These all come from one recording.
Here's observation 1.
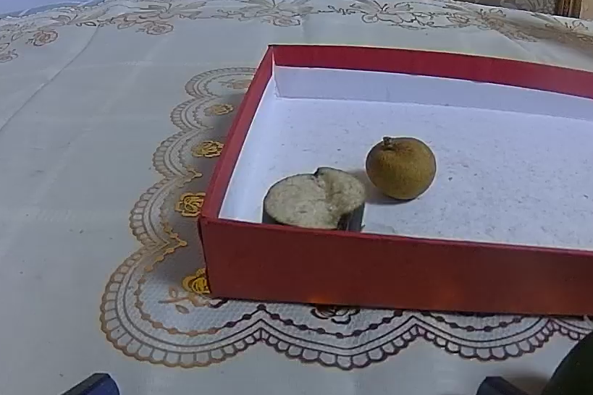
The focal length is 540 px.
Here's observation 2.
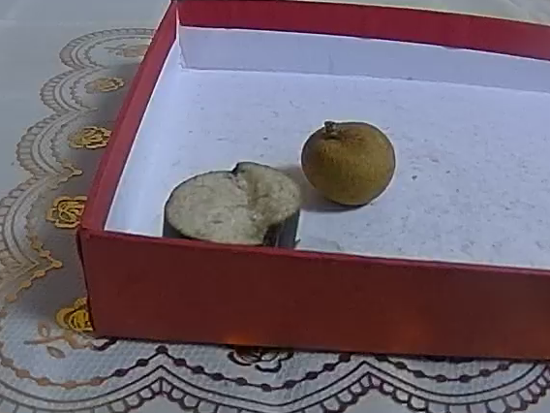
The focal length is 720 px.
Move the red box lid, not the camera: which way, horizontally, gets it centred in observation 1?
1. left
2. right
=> 1
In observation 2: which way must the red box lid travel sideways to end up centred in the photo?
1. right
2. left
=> 2
